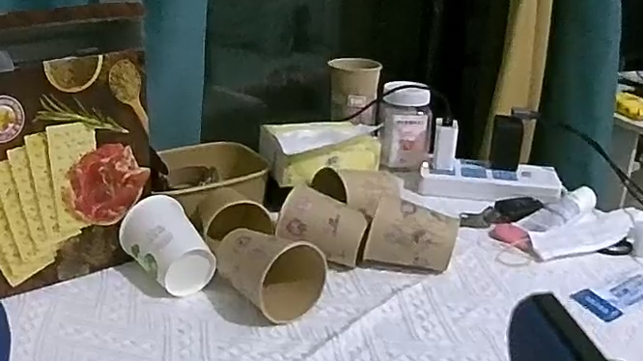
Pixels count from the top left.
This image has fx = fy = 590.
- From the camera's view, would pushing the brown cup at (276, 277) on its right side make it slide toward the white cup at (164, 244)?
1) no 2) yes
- 2
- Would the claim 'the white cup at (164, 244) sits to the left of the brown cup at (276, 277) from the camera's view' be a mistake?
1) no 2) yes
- 1
